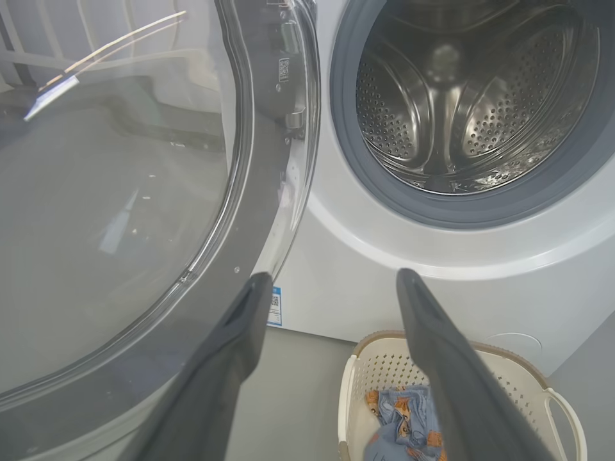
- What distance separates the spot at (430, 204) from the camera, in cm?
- Around 39.2 cm.
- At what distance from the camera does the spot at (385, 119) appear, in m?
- Around 0.599 m.
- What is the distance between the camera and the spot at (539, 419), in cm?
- Around 38.2 cm.
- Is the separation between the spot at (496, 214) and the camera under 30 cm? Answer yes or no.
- No.
